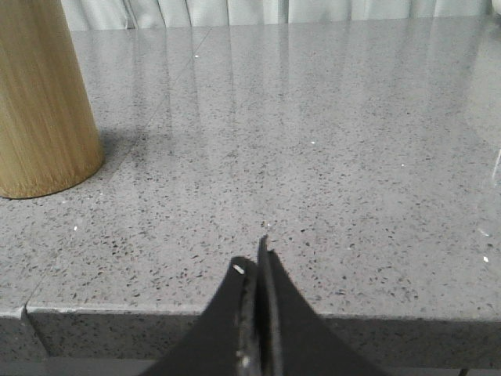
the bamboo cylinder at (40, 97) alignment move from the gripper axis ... Left by 5.1in, up by 1.4in
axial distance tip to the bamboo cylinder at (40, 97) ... 5.4in
